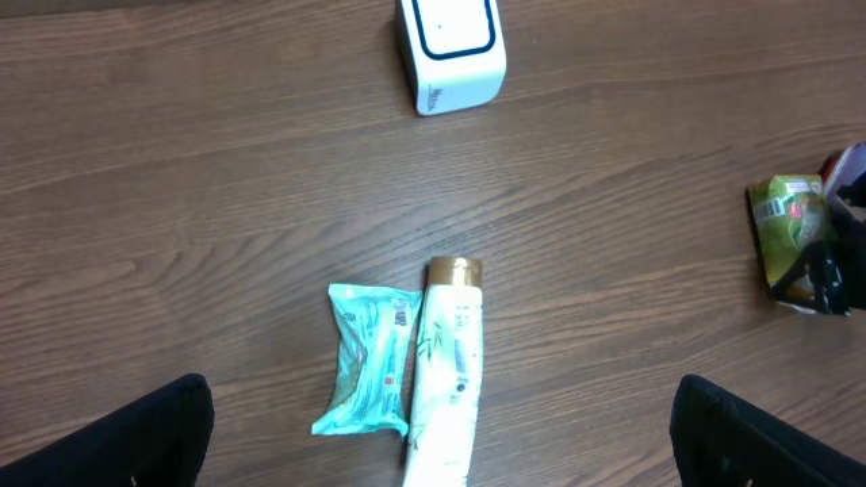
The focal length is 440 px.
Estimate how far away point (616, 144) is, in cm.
48.3
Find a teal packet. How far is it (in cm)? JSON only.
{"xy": [374, 310], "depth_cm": 38.1}
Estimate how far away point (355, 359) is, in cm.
38.0
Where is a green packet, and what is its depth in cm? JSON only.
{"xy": [786, 200], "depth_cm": 44.8}
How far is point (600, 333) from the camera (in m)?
0.438
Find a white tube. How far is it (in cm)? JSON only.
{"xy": [449, 333], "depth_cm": 36.9}
